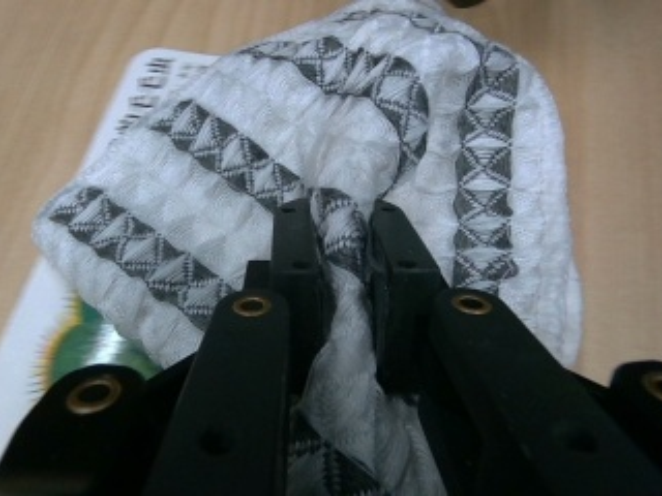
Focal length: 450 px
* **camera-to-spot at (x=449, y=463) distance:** 3 inches
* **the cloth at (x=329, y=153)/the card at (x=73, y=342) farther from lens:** the card
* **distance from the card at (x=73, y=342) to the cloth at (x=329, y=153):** 4 inches
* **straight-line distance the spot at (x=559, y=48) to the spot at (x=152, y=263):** 6 inches
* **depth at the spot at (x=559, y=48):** 7 inches
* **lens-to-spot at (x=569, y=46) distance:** 7 inches
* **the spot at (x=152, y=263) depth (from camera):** 4 inches
